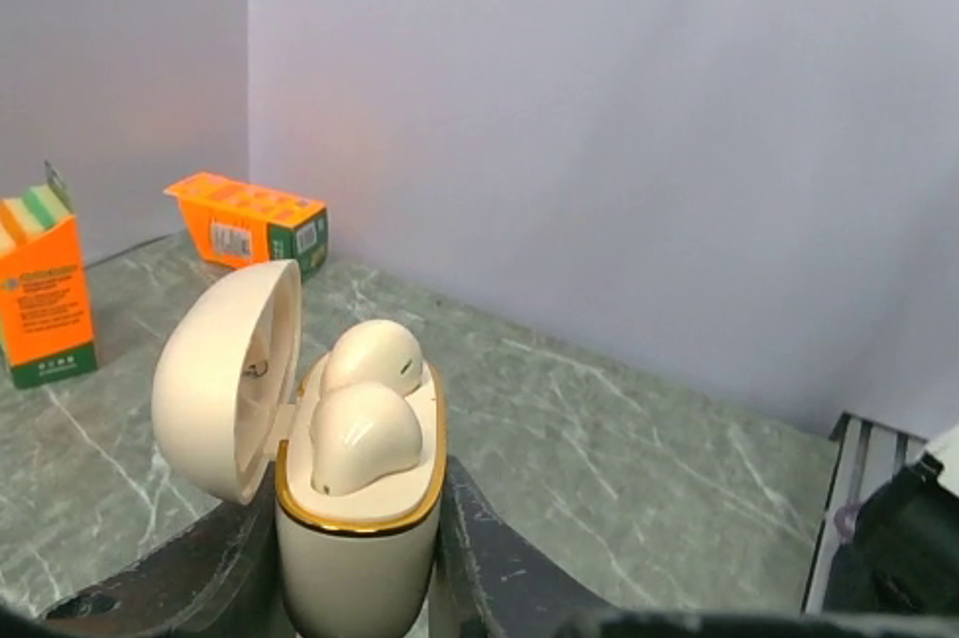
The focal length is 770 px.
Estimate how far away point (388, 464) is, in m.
0.107
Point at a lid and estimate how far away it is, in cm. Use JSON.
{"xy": [223, 381], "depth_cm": 9.4}
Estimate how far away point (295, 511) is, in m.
0.103
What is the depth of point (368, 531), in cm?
9.8
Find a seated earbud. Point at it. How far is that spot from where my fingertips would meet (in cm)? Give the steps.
Where the fingertips would meet: pixel (371, 469), depth ≈ 14.9 cm
Seated earbud: pixel (362, 430), depth ≈ 10.5 cm
Ahead = object depth - fingertip depth = 10.5 - 14.9 = -4.4 cm
Right of the fingertips ≈ 0.0 cm
Down from the fingertips ≈ -1.0 cm
Distance = √(ahead² + right² + down²) = √((-4.4)² + 0.0² + (-1.0)²) = 4.5 cm
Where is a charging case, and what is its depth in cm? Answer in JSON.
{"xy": [358, 548], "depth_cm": 9.9}
